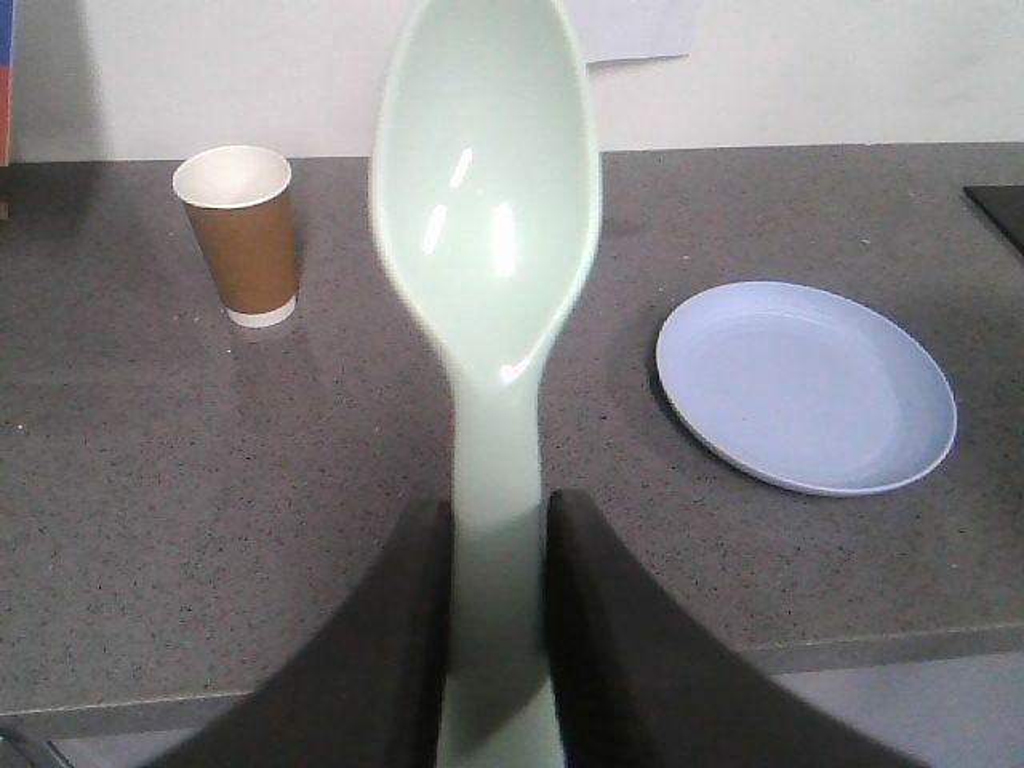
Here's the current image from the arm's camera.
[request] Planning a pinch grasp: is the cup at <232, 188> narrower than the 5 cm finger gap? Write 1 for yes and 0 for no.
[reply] 0
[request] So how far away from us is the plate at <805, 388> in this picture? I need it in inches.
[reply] 25.1 in
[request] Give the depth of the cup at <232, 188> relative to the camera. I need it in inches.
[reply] 25.2 in
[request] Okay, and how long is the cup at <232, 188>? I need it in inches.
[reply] 5.7 in
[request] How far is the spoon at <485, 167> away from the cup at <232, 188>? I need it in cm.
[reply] 54.5 cm
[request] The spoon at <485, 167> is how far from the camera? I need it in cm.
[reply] 14.7 cm
